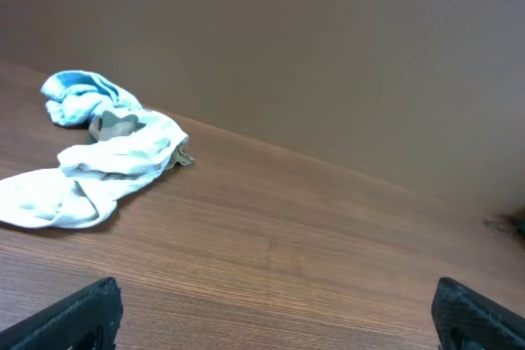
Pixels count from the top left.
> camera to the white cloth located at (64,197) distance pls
About 0.30 m
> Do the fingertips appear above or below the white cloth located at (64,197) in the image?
Below
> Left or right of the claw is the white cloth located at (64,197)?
Left
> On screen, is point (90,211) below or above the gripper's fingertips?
Above
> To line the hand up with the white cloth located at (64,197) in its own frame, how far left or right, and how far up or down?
Left 0.20 m / down 0.07 m
